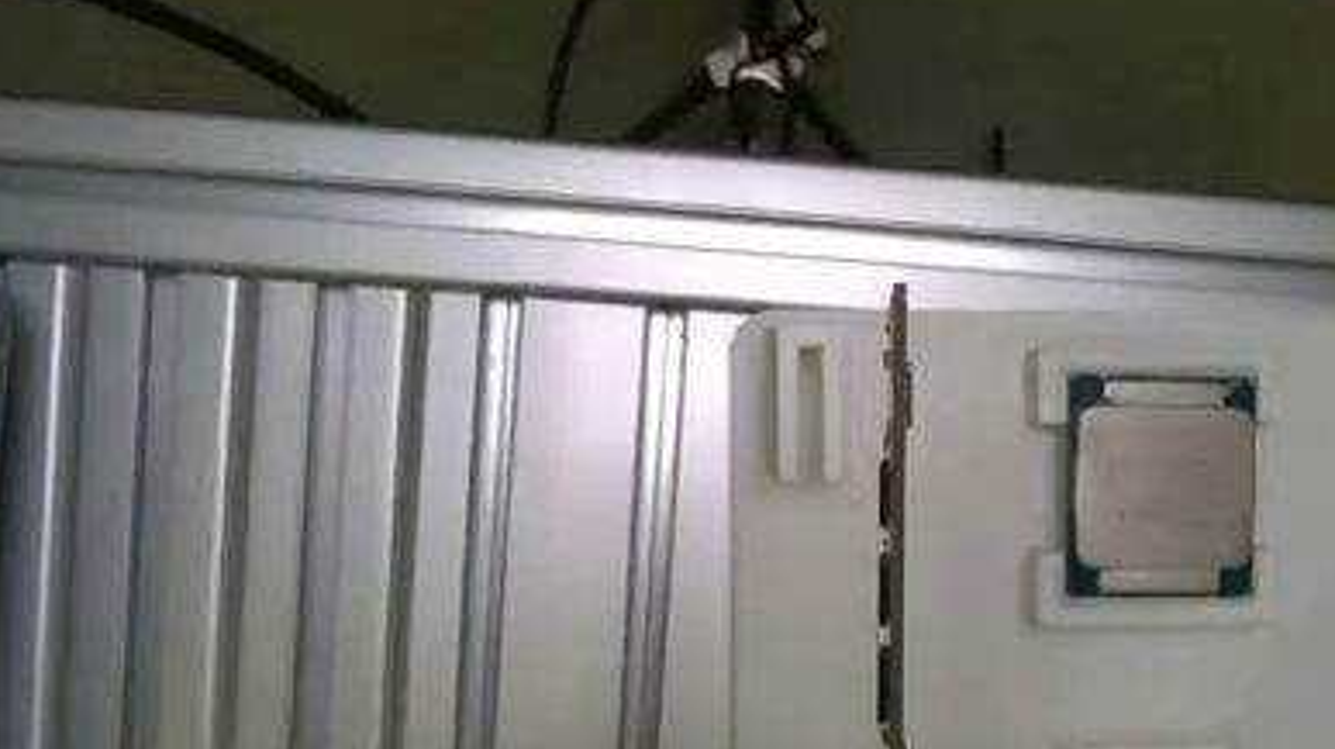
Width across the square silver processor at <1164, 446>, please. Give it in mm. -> Maybe 42 mm.
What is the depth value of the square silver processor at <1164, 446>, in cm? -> Maybe 31.5 cm.
